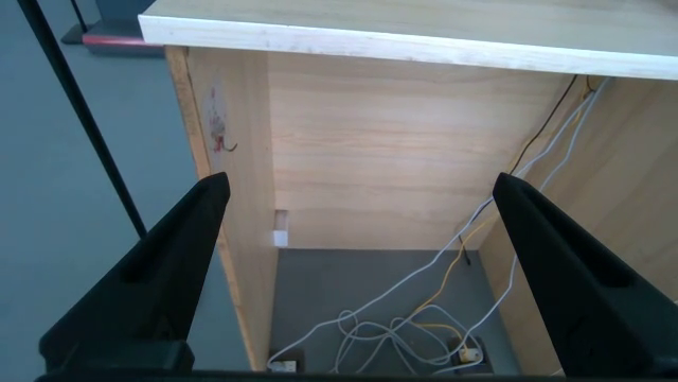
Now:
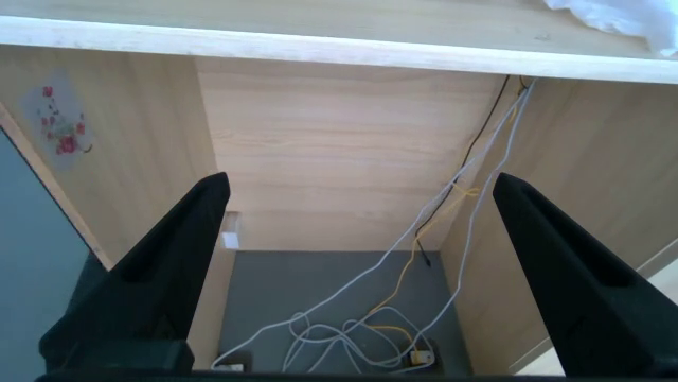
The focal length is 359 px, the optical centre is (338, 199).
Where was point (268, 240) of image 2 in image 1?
[312, 238]
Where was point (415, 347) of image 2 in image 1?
[465, 345]
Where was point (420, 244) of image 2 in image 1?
[462, 244]
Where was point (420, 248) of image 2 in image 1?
[462, 248]
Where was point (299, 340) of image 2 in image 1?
[349, 337]
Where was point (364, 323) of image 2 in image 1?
[411, 321]
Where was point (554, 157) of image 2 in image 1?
[625, 159]
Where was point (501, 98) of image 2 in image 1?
[564, 100]
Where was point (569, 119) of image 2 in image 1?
[644, 121]
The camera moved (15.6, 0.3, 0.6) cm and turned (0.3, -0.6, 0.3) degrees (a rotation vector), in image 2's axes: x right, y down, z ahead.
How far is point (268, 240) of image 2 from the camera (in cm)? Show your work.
In image 1: (312, 238)
Lens distortion: small
Corrected for the turn = (312, 238) rotated by (-0.3, 0.6, -0.3) degrees = (316, 240)
Disparity in x = 316 - 268 = 48 px
Pixels from centre = 316 - 338 = -22 px
Depth = (focal length * move right - pixels from centre * move ahead) / disparity = (359 * 15.6 - (-22) * 0.6) / 48 = (5600.4 - (-13.2)) / 48 = 5613.6 / 48 = 117.0 cm
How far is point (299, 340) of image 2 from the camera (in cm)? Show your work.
In image 1: (349, 337)
Lens distortion: small
Corrected for the turn = (349, 337) rotated by (-0.3, 0.6, -0.3) degrees = (354, 339)
Disparity in x = 354 - 299 = 55 px
Pixels from centre = 354 - 338 = 16 px
Depth = (focal length * move right - pixels from centre * move ahead) / disparity = (359 * 15.6 - 16 * 0.6) / 55 = (5600.4 - 9.6) / 55 = 5590.8 / 55 = 101.7 cm
